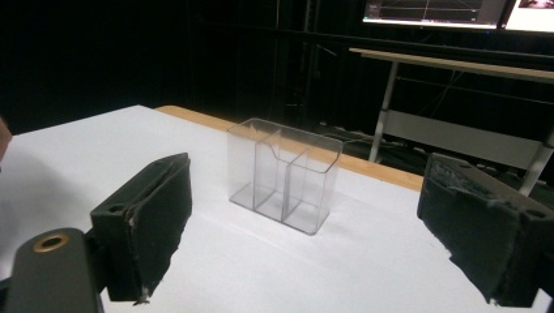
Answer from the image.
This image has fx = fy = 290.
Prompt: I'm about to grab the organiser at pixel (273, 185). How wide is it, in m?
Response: 0.132

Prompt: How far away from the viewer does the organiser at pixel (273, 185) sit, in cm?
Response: 33.2

